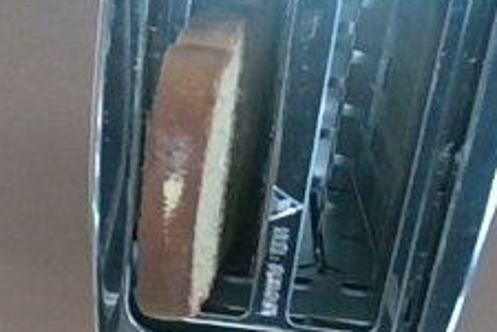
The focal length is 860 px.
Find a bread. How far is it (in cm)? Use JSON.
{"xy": [199, 100], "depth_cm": 26.9}
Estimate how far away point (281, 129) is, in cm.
31.6
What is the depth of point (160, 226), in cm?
28.0
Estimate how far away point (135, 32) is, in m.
0.310
